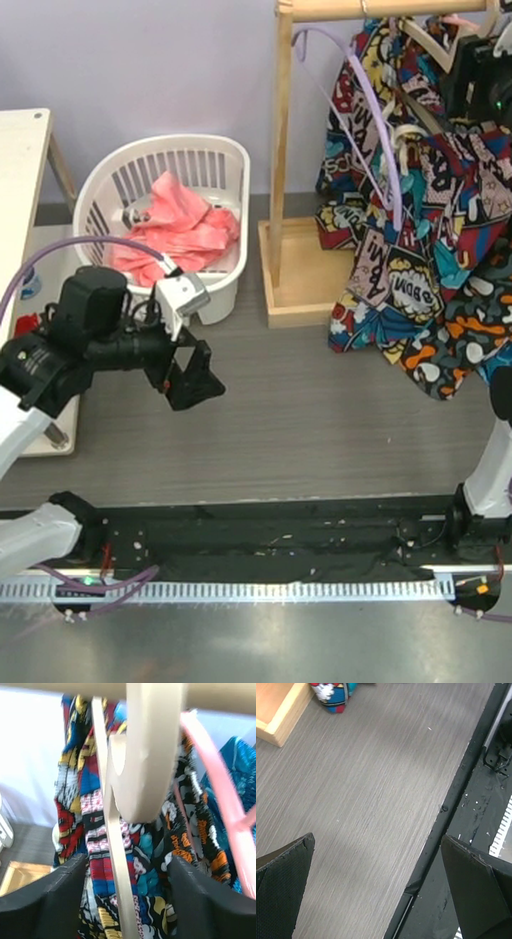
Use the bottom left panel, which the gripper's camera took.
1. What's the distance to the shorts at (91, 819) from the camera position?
204 millimeters
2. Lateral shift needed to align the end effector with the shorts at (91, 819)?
Left: 32 millimeters
